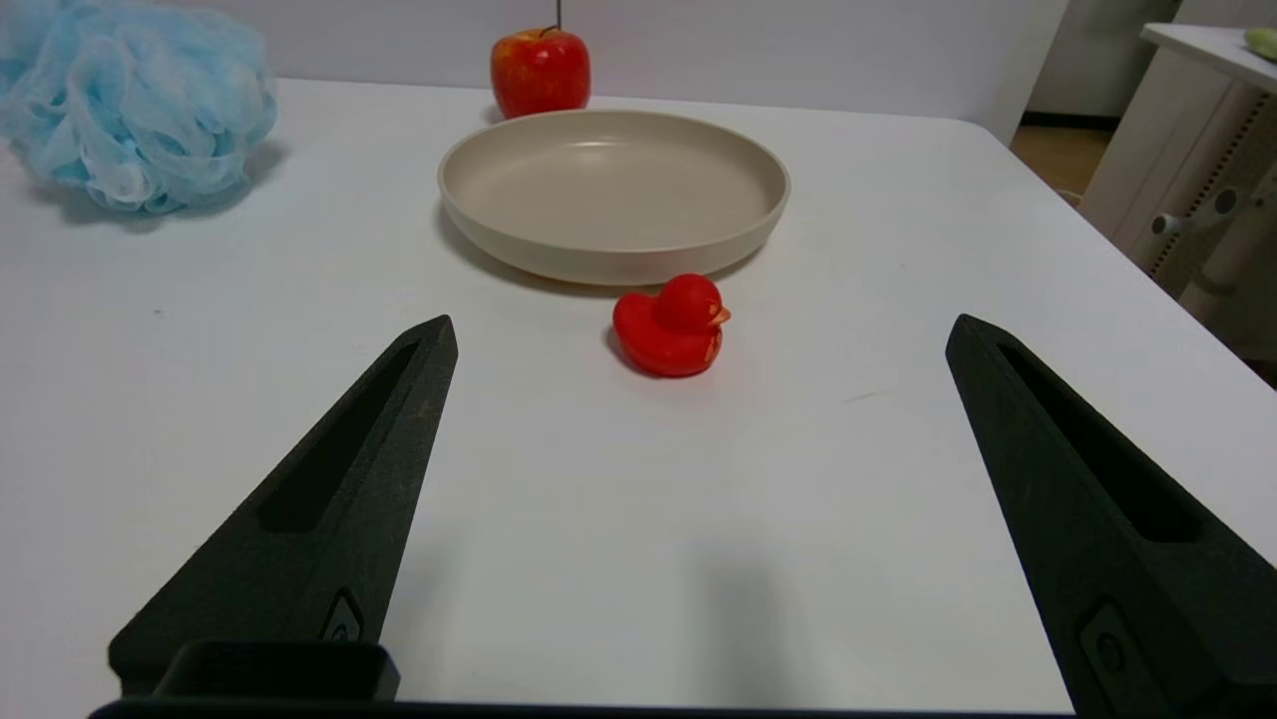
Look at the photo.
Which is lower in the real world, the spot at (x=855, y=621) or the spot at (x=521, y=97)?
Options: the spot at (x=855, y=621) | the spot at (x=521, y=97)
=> the spot at (x=855, y=621)
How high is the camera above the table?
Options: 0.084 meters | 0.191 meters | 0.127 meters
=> 0.191 meters
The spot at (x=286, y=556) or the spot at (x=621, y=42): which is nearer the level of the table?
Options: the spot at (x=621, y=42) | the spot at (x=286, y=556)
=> the spot at (x=621, y=42)
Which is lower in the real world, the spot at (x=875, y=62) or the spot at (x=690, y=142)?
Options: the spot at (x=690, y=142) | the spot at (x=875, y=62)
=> the spot at (x=690, y=142)
